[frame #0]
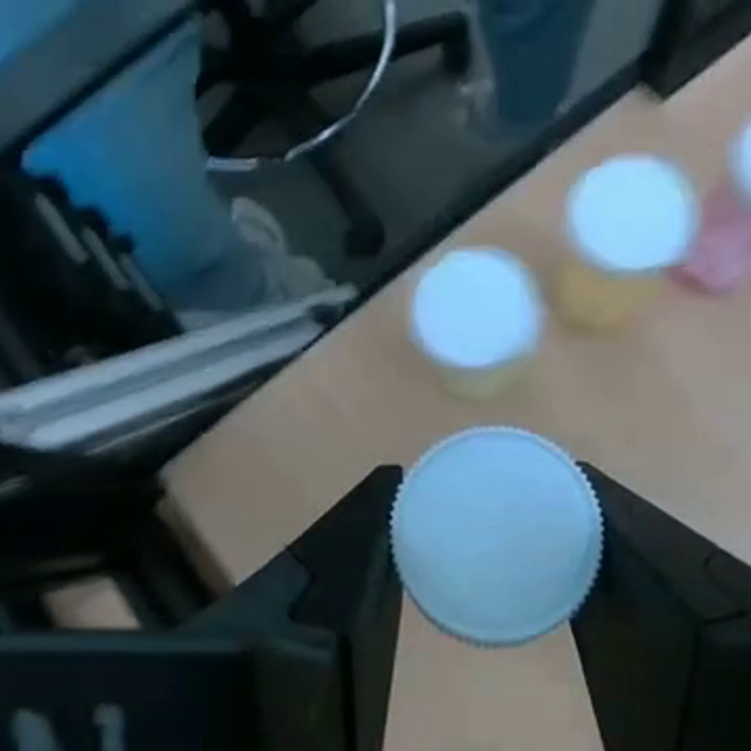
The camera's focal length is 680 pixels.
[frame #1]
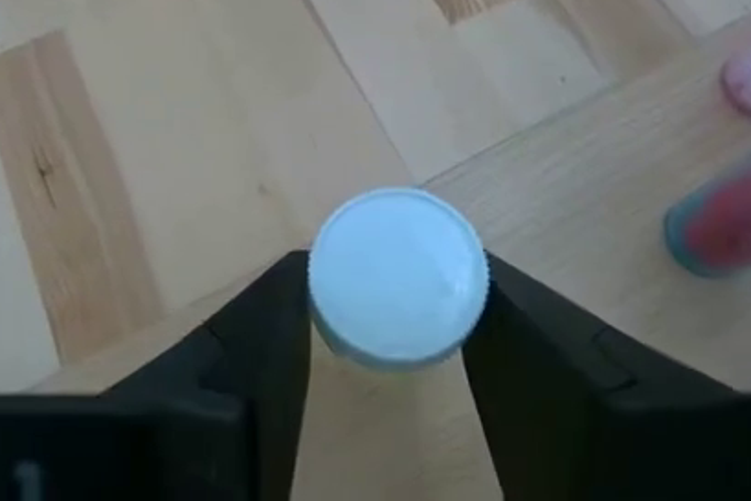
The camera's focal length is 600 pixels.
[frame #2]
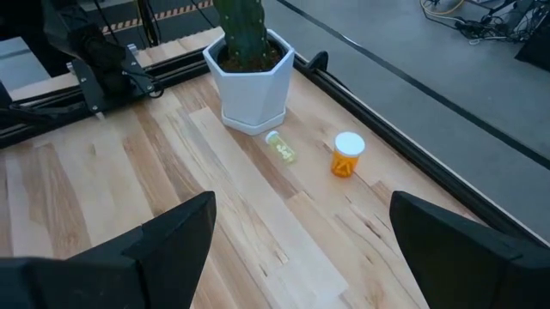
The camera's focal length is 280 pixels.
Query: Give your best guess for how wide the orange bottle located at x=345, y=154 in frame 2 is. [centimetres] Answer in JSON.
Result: {"estimate_cm": 3.9}
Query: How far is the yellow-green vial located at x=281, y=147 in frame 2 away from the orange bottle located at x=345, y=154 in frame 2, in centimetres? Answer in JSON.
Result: {"estimate_cm": 12.8}
